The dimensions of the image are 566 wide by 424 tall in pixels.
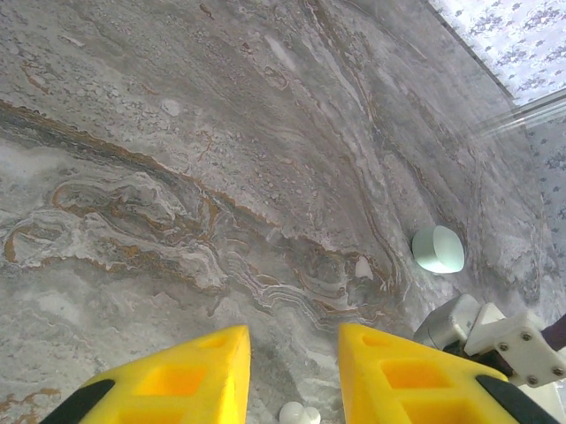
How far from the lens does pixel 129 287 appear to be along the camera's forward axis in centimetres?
15.9

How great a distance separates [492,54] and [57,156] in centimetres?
74.7

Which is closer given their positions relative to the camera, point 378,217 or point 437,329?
point 437,329

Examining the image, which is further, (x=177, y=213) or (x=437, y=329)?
(x=177, y=213)

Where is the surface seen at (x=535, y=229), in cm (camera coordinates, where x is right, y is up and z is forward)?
(43.6, -2.9, 60.3)

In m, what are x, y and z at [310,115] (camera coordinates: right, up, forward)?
(0.019, 0.077, 0.274)

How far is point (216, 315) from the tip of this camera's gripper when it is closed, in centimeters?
10.1

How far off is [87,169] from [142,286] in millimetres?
60

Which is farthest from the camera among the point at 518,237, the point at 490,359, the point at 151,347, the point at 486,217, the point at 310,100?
the point at 518,237

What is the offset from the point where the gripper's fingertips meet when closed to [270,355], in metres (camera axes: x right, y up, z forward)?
(-0.011, -0.047, 0.106)

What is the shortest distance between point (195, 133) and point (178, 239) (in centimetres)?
6.4

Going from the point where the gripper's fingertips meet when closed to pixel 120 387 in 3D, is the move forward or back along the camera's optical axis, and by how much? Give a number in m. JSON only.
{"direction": "back", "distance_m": 0.032}

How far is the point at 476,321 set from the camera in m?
0.157

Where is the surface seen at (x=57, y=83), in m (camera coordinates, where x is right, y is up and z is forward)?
(-0.107, 0.060, 0.160)

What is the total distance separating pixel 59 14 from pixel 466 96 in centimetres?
54.2

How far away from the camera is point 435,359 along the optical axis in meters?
0.069

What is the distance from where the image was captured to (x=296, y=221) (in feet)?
0.780

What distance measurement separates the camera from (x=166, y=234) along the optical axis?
17.7 cm

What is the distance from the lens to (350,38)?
13.58 inches

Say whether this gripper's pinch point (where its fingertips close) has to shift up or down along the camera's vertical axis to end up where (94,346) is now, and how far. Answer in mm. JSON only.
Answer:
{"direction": "down", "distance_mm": 22}

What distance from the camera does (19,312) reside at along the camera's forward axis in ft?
0.432

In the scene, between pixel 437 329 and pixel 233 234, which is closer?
pixel 437 329

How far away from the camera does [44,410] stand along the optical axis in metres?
0.130

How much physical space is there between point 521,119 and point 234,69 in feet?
2.433

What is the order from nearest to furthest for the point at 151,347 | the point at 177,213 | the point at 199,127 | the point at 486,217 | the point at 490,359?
the point at 490,359 < the point at 151,347 < the point at 177,213 < the point at 199,127 < the point at 486,217

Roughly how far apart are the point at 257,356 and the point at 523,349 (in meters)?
0.127

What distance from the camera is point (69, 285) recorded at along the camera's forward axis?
14.4 cm
